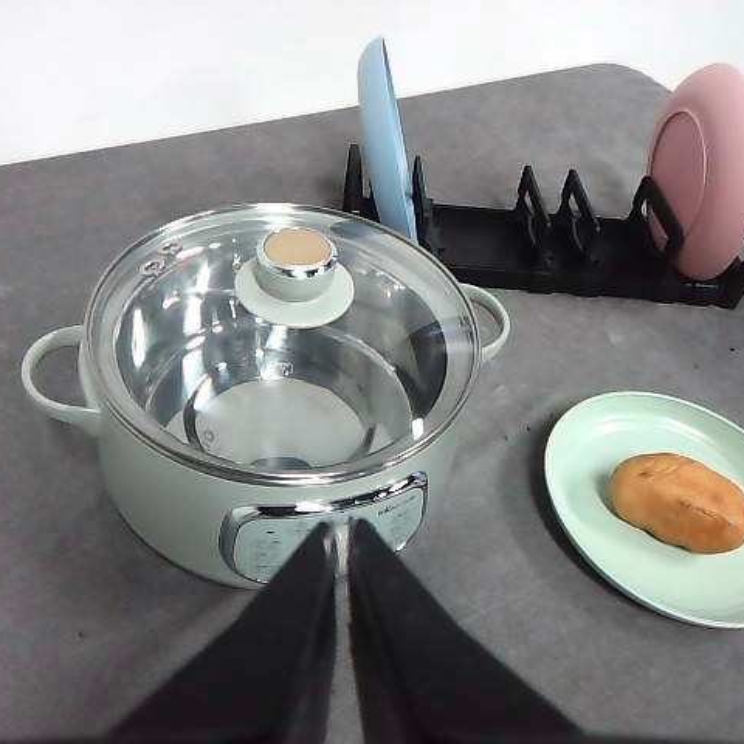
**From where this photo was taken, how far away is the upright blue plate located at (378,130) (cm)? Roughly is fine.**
57 centimeters

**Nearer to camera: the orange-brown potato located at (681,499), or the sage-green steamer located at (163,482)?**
the sage-green steamer

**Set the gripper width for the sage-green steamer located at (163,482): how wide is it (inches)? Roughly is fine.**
10 inches

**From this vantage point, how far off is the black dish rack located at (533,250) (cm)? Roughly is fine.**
71 centimeters

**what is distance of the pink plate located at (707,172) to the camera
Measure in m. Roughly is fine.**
0.61 meters

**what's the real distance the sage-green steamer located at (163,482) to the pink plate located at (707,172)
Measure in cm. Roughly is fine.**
53 centimeters

